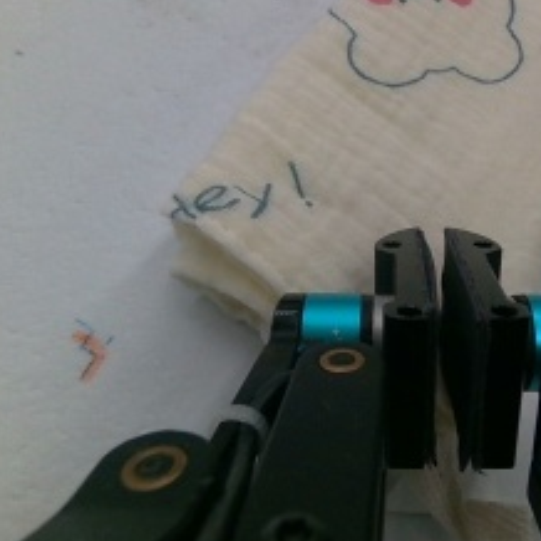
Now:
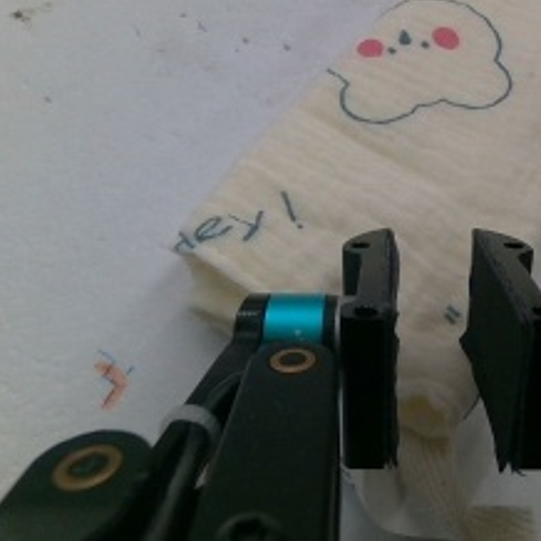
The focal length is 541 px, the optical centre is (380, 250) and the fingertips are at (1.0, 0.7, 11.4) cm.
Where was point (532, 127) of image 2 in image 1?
out of view
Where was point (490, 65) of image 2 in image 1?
[502, 32]
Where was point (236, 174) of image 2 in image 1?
[238, 134]
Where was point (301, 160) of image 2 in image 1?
[308, 123]
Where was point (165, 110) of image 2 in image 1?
[145, 63]
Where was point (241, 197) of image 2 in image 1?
[247, 164]
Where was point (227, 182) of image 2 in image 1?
[228, 143]
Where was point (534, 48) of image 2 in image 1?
out of view
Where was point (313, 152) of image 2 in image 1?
[321, 114]
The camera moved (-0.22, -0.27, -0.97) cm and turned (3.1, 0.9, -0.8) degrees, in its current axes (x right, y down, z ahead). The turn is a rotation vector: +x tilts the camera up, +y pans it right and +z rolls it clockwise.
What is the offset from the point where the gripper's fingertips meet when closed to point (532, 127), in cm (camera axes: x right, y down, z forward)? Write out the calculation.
Same point in image 1: out of view, so can't triangulate
Estimated depth ≈ 14.4 cm
Right of the camera = (x - centre x) * depth / focal length = (532 - 380) * 14.4 / 541 = 4.0 cm
Down from the camera = (y - centre y) * depth / focal length = (127 - 250) * 14.4 / 541 = -3.3 cm
Offset = (right, down, depth) - fingertips = (4.0, -3.3, 14.4) - (1.0, 0.7, 11.4) = (3.0, -4.0, 3.0) cm
Would the fingertips close on that exact spot? no
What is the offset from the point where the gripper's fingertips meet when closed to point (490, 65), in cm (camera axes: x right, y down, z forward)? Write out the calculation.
Same point in image 1: (502, 32)
Lens distortion: small
With the camera's turn undone = (502, 32) rotated by (-3.1, -0.9, 0.8) degrees = (494, 68)
Shift in x = 494 - 490 = 4 px, too small to triangulate
Estimated depth ≈ 15.7 cm
Right of the camera = (x - centre x) * depth / focal length = (490 - 380) * 15.7 / 541 = 3.2 cm
Down from the camera = (y - centre y) * depth / focal length = (65 - 250) * 15.7 / 541 = -5.4 cm
Offset = (right, down, depth) - fingertips = (3.2, -5.4, 15.7) - (1.0, 0.7, 11.4) = (2.2, -6.1, 4.3) cm
Would the fingertips close on that exact spot? no
